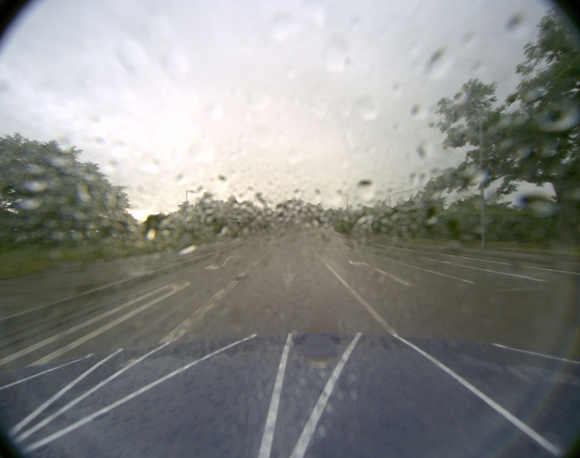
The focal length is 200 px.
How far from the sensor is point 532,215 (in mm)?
22643

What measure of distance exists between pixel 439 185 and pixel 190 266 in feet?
58.0

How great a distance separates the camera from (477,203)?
3907 centimetres

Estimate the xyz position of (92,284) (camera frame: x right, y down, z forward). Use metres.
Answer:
(-5.58, 1.51, 5.73)

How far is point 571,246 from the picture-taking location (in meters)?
10.8

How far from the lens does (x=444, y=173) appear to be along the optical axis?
16011 mm

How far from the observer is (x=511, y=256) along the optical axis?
9.34m

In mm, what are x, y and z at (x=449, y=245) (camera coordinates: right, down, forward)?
(10897, 995, 14023)

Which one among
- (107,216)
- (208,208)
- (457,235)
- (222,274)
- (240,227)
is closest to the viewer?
(222,274)

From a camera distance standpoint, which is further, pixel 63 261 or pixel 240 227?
pixel 240 227

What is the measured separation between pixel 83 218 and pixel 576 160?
31.9 m

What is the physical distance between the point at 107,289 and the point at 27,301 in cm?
129

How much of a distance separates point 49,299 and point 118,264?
16.4ft

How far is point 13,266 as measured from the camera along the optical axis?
277 inches

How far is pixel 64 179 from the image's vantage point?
15392mm

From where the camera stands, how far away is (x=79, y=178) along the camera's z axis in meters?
15.0

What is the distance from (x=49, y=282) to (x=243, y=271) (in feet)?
18.5

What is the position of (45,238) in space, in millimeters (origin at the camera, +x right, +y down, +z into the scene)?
(-17134, 542, 14236)

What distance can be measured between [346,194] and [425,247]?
28193 mm

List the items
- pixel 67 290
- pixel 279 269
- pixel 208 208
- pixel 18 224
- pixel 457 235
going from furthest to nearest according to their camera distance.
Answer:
pixel 208 208
pixel 457 235
pixel 18 224
pixel 279 269
pixel 67 290

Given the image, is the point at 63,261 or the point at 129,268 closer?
the point at 129,268

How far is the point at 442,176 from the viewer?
1660 centimetres
